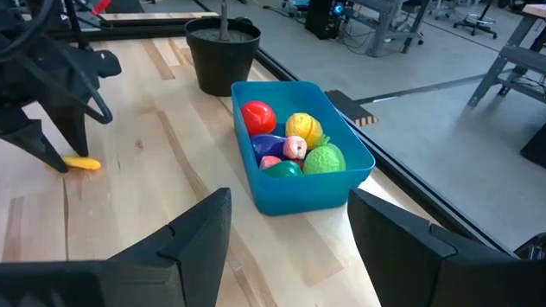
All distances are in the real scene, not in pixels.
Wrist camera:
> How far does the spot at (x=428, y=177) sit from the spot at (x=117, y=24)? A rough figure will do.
1726 millimeters
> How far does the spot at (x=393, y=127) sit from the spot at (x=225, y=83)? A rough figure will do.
1872 millimeters
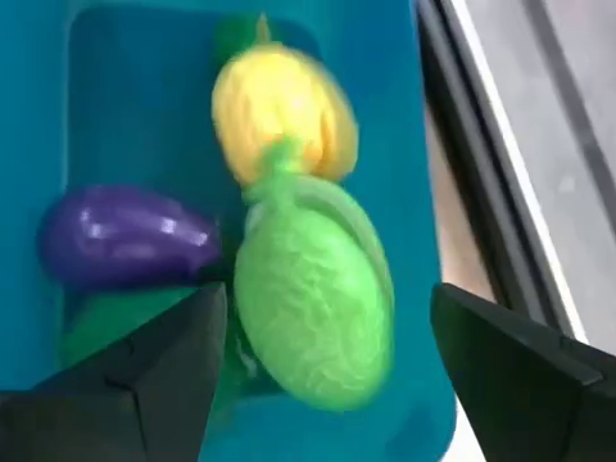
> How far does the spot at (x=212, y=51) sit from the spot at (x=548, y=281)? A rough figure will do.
177 millimeters
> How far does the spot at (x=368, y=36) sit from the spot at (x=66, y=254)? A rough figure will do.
126 millimeters
